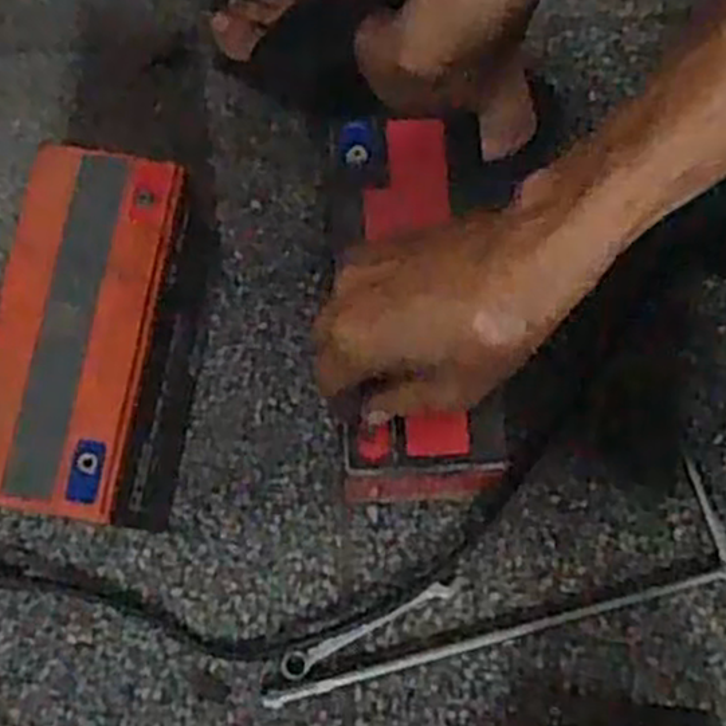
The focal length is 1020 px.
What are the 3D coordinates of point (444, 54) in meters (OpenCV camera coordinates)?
(0.046, -0.174, 0.569)

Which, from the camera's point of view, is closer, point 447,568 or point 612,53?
point 447,568

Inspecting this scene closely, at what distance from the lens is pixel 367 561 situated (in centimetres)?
63.9

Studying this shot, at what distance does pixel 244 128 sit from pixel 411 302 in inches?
13.41

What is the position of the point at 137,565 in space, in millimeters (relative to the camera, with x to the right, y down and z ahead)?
(-139, 123, 635)

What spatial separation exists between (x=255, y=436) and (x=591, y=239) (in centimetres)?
33.2

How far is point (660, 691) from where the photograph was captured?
0.631 m

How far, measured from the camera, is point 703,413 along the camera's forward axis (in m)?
0.673

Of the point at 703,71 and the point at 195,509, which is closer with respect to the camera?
the point at 703,71

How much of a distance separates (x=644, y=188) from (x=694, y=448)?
1.129 feet

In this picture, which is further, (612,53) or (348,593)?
(612,53)

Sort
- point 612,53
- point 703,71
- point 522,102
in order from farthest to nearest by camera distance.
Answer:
point 612,53
point 522,102
point 703,71

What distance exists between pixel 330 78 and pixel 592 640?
1.298 ft

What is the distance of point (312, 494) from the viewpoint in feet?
2.126

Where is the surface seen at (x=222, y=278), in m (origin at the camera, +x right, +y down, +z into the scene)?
(-0.094, -0.057, 0.676)

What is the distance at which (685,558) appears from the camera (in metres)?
0.644

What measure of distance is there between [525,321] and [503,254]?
27 mm

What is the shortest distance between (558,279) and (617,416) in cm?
31.3

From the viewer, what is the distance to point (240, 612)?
0.632 metres

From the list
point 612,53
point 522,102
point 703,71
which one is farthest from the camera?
point 612,53

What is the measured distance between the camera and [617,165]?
0.363m

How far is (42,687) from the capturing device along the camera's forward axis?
0.623 m

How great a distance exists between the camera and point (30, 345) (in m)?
0.494
